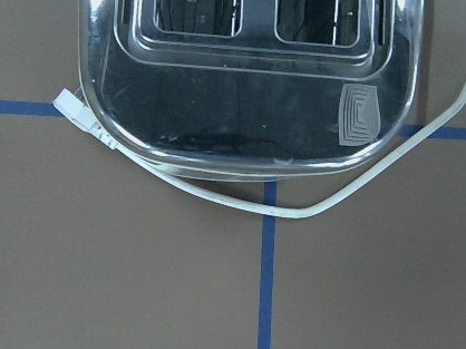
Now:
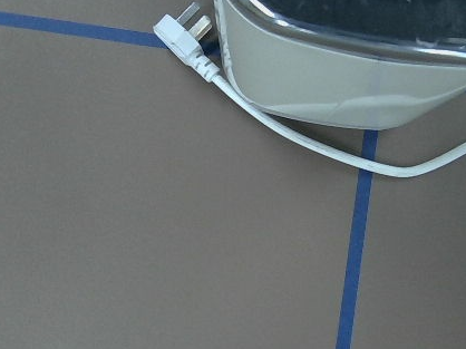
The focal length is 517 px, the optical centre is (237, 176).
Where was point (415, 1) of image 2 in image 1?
[269, 126]
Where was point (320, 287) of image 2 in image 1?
[237, 326]
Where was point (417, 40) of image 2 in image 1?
[274, 159]
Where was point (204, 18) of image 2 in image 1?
hidden
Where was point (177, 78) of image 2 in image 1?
[83, 145]
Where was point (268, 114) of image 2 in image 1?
[173, 175]
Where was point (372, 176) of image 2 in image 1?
[275, 219]
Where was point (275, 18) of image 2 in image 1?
[150, 149]
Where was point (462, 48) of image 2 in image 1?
[313, 161]
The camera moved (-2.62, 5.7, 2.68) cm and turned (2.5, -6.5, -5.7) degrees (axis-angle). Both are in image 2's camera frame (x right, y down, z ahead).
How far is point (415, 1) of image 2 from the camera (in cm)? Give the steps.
Match in image 1: (269, 126)
Lens distortion: small
Without the rotation = (269, 126) rotated by (-2.5, 6.5, 5.7) degrees = (332, 155)
Shift in y = 155 - 1 = 154 px
Pixels from centre = 155 - 176 = -21 px
Depth = (focal length × move down - pixels from centre × move ahead) / shift = (517 × 5.7 - (-21) × 2.68) / 154 = (2946.9 - (-56.28)) / 154 = 3003.18 / 154 = 19.5 cm
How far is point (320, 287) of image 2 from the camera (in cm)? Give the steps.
Match in image 1: (237, 326)
Lens distortion: small
Without the rotation = (237, 326) rotated by (-2.5, 6.5, 5.7) degrees = (280, 354)
Shift in y = 354 - 287 = 67 px
Pixels from centre = 354 - 176 = 178 px
Depth = (focal length × move down - pixels from centre × move ahead) / shift = (517 × 5.7 - 178 × 2.68) / 67 = (2946.9 - 477.04) / 67 = 2469.86 / 67 = 36.9 cm
